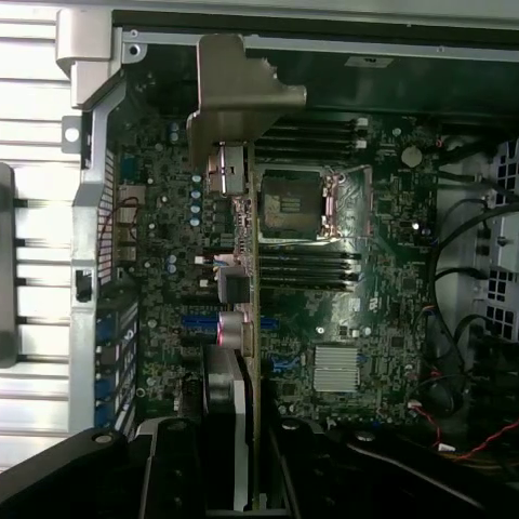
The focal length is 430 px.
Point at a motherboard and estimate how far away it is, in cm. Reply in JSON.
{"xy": [346, 202], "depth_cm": 40.7}
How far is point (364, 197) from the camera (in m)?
0.408
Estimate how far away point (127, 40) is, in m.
0.256
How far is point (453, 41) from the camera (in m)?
0.256
